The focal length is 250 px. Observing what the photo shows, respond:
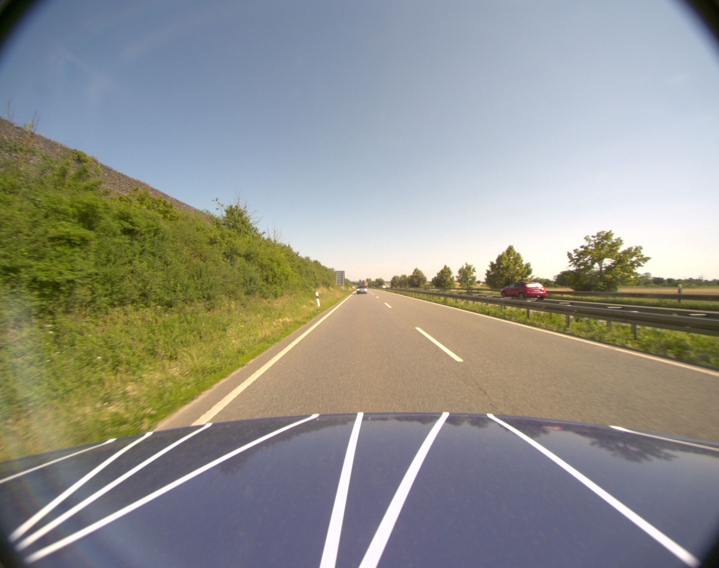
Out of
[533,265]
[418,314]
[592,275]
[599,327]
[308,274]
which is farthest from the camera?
[533,265]

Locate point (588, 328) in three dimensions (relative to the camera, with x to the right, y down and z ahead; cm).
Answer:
(746, 138, 828)

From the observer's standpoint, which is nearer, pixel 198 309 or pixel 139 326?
pixel 139 326

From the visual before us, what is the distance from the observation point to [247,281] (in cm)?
1391

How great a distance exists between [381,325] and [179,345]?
6.56 meters

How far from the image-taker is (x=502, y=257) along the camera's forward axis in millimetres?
37372

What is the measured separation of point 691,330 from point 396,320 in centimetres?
801

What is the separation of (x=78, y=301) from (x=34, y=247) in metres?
1.26

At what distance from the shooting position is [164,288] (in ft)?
27.1

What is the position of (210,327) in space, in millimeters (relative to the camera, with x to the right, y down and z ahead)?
(-5398, 1471, 9059)

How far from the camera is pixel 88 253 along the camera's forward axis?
5973 mm

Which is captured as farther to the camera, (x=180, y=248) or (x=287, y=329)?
(x=180, y=248)

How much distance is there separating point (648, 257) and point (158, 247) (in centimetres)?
3361

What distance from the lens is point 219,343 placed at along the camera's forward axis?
26.1 feet

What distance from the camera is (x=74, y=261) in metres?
5.69

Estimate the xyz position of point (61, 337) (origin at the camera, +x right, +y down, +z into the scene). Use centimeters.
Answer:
(-635, 106, 535)

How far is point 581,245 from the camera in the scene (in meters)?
24.2

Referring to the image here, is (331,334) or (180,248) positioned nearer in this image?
(331,334)

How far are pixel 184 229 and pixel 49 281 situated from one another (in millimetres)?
7004

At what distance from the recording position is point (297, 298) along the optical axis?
22307 millimetres

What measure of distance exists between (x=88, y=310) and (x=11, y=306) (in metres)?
1.29

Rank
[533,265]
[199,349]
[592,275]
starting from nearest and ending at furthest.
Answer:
[199,349] → [592,275] → [533,265]

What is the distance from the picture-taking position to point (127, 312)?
7462 mm
